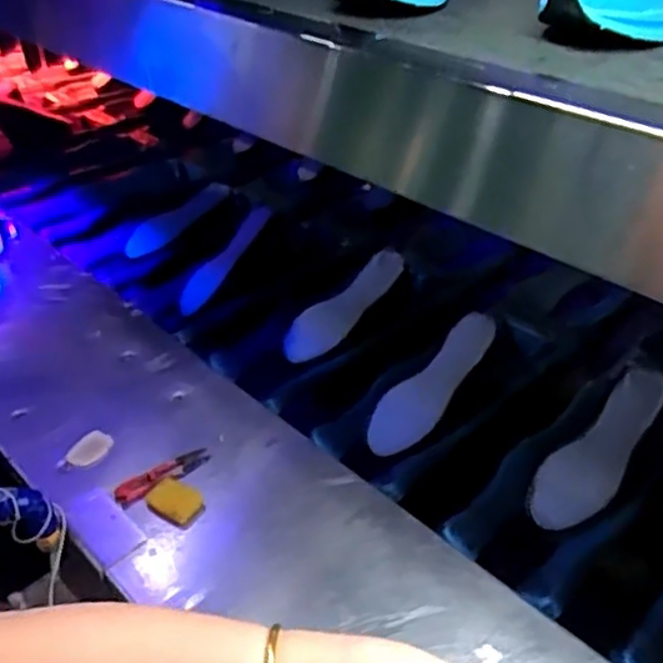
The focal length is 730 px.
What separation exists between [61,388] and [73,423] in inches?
2.76

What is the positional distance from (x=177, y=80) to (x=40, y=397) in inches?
16.46

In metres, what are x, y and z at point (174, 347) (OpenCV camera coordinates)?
(-0.202, 0.021, 0.947)

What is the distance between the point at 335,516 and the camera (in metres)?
0.718

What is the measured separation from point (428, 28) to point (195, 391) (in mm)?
487

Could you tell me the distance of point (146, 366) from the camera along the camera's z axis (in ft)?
2.990

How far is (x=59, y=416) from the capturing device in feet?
2.750

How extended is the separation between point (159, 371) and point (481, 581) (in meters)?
0.457

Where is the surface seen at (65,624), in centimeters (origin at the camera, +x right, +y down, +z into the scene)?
(-12.0, 13.2, 33.7)

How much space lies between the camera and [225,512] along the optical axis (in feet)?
2.389

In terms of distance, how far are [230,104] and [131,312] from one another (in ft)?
1.456

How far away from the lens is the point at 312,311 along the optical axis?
1.018m

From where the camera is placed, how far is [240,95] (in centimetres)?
63.5

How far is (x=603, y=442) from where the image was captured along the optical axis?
0.786 m

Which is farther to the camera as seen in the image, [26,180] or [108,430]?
[26,180]

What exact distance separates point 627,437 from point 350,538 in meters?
0.322

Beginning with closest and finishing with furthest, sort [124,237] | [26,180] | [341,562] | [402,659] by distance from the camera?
[402,659] < [341,562] < [124,237] < [26,180]

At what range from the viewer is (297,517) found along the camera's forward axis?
721 millimetres

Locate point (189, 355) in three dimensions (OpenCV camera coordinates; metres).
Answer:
(-0.180, 0.030, 0.928)

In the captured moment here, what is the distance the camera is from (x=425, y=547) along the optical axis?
679 mm

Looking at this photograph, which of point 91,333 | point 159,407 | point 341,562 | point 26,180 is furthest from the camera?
point 26,180

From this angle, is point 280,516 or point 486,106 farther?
point 280,516

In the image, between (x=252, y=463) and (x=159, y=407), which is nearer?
(x=252, y=463)
